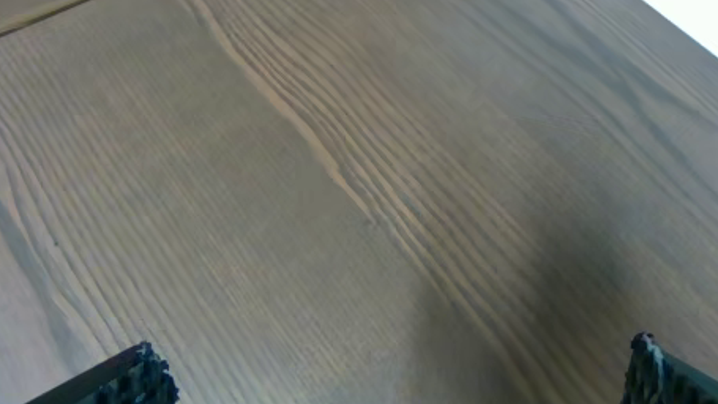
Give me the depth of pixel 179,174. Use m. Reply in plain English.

Somewhere near 0.364 meters.

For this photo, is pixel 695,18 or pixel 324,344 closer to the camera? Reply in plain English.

Pixel 324,344 is closest.

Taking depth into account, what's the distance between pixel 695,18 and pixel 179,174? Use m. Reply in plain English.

I get 0.462 meters.

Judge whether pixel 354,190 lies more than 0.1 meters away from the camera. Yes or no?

yes

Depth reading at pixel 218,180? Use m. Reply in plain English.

Maybe 0.363 meters.

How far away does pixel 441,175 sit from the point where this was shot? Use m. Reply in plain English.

0.373 meters from the camera.

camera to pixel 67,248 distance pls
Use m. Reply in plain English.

Looks like 0.338 meters.

